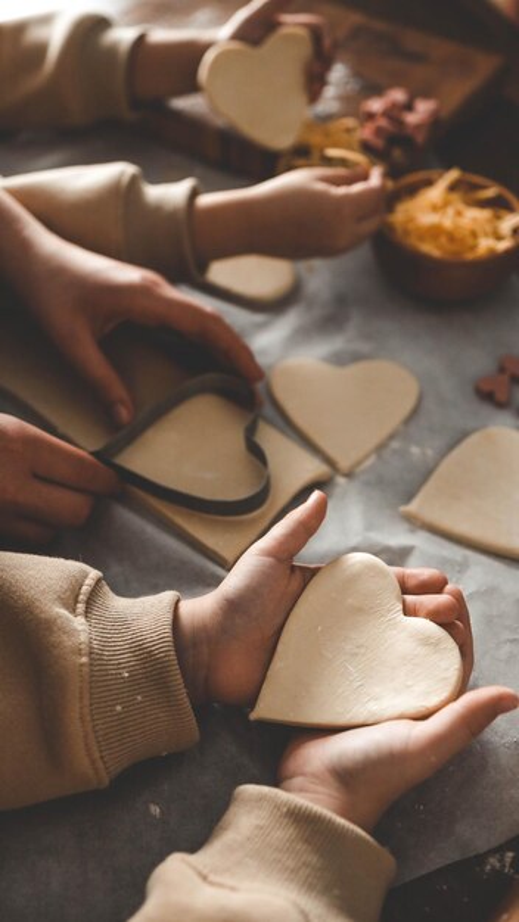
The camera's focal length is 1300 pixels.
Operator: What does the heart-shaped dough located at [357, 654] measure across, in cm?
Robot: 8.4 cm
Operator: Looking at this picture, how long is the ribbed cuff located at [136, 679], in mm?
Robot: 82 mm
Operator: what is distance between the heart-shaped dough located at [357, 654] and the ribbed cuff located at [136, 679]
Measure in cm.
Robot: 10.1 cm
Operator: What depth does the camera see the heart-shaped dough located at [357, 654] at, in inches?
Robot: 23.4 in
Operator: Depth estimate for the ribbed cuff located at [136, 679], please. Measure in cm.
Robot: 58.0 cm
